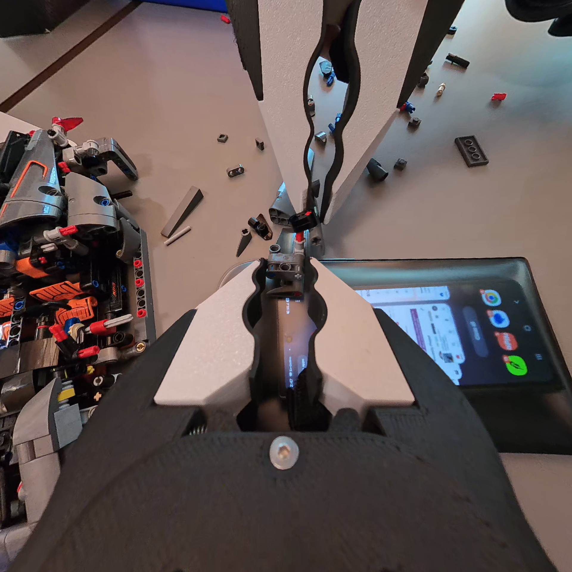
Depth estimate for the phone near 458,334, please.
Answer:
14.2 cm
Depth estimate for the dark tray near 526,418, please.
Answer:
12.7 cm
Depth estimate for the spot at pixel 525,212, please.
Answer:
18.5 cm
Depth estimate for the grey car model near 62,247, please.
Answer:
15.3 cm
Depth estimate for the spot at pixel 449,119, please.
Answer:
22.5 cm
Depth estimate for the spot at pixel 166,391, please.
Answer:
6.5 cm
